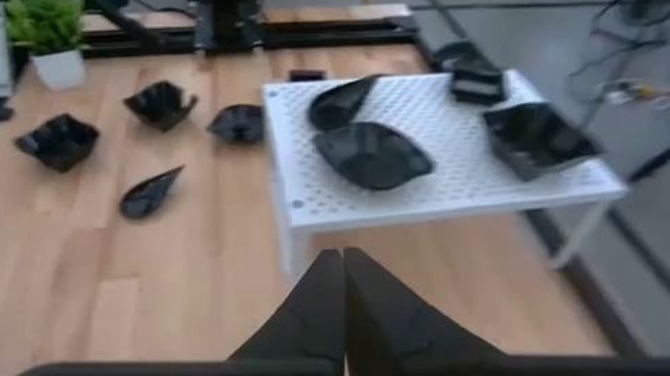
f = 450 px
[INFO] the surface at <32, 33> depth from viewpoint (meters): 0.6
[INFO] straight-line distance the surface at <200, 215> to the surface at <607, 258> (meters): 1.6
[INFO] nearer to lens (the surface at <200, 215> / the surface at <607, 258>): surface at <200, 215>
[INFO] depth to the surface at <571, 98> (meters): 2.4
